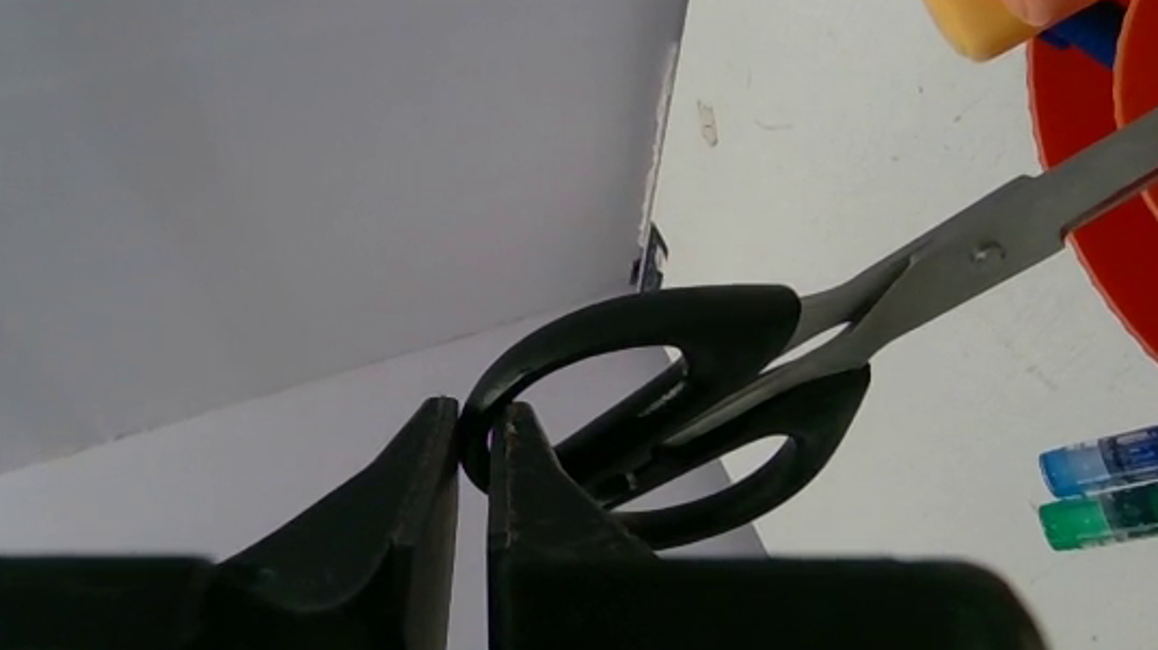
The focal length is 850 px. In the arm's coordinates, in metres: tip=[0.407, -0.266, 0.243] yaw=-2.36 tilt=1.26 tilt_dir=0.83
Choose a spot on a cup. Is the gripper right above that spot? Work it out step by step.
Cup: at (1128, 229)
Spot straight below the gripper: (1103, 245)
Gap right in the picture ≈ 0.001 m
Gap up in the picture ≈ 0.004 m
Picture right, in the arm's axes = (cos(yaw), sin(yaw)) = (cos(-2.36), sin(-2.36)) = (-0.710, -0.704)
Picture up, in the arm's axes = (-sin(yaw), cos(yaw)) = (0.704, -0.710)
Move = gap right × picture right + gap up × picture up = 0.001 × (-0.710, -0.704) + 0.004 × (0.704, -0.710) = (0.002, -0.004) m
Goal = tip + move = (0.407, -0.266) + (0.002, -0.004) = (0.409, -0.270) m
Distance to move = √(0.002² + (-0.004)²) = 0.004 m
Lined up (within 0.02 m)? 0.004 < 0.02, so yes
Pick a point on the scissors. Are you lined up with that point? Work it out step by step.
Scissors: at (696, 387)
Spot straight below the gripper: (1103, 245)
Gap right in the picture ≈ 0.011 m, ignoring height (the point only appears left of the landing spot because of the viewpoint)
Gap up in the picture ≈ 0.009 m, ignoring height (the point only appears below the landing spot because of the viewpoint)
Picture right, in the arm's axes = (cos(yaw), sin(yaw)) = (cos(-2.36), sin(-2.36)) = (-0.710, -0.704)
Picture up, in the arm's axes = (-sin(yaw), cos(yaw)) = (0.704, -0.710)
Move = gap right × picture right + gap up × picture up = 0.011 × (-0.710, -0.704) + 0.009 × (0.704, -0.710) = (-0.001, -0.014) m
Goal = tip + move = (0.407, -0.266) + (-0.001, -0.014) = (0.406, -0.280) m
Distance to move = √((-0.001)² + (-0.014)²) = 0.014 m
Lined up (within 0.02 m)? 0.014 < 0.02, so yes
